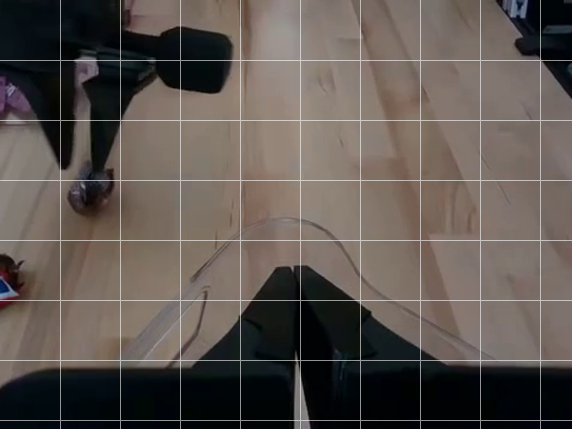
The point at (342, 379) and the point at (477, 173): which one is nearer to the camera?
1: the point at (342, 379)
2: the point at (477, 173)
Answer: 1
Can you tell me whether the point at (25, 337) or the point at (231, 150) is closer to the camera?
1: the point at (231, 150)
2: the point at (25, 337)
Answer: 2
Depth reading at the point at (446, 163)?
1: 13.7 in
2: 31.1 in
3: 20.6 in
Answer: 1
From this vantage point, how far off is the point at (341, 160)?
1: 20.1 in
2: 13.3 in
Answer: 2
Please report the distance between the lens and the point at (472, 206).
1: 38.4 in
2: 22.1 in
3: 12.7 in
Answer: 3
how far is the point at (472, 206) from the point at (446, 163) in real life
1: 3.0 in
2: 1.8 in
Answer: 2
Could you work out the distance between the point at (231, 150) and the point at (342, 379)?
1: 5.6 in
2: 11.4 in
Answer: 2
